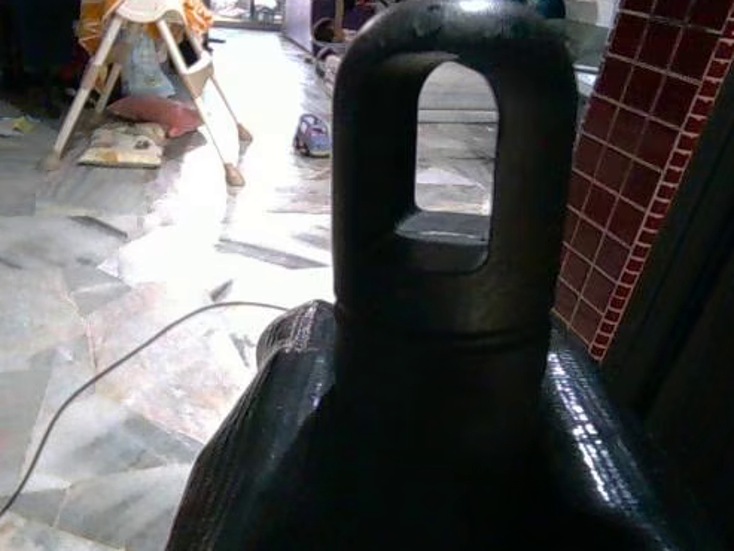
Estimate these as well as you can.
Work out whether the surface at column 140, row 542 or the surface at column 465, row 386 is the more distant one. the surface at column 140, row 542
Measure how far the surface at column 140, row 542 and the surface at column 572, row 236 are from each other. 776 millimetres
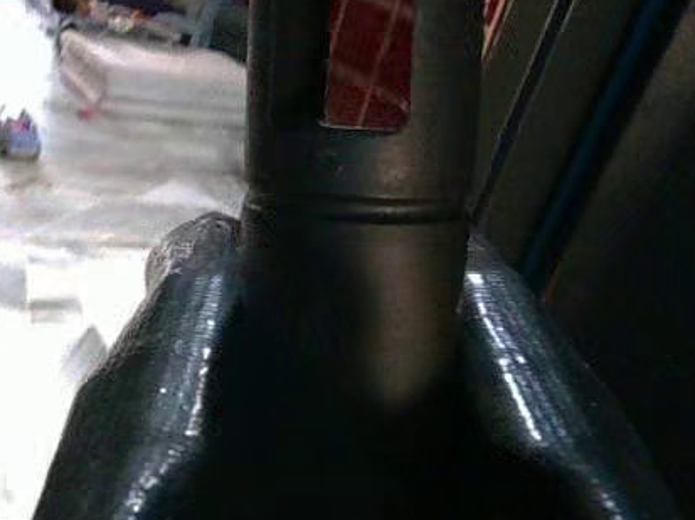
Work out whether the surface at column 567, row 239 or the surface at column 276, row 167 is the more distant one. the surface at column 567, row 239
Measure how far the surface at column 340, row 360 and the surface at column 567, row 239 are from each other. 398 millimetres
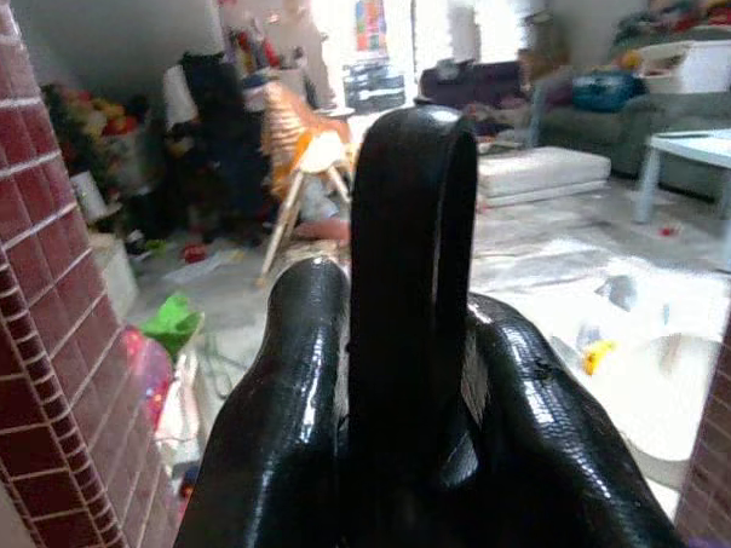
Work out whether the surface at column 718, row 477 or the surface at column 24, row 70 is the more distant one. the surface at column 718, row 477
Measure how far the surface at column 145, row 463 and the surface at column 190, row 370 are from each other. 472 millimetres
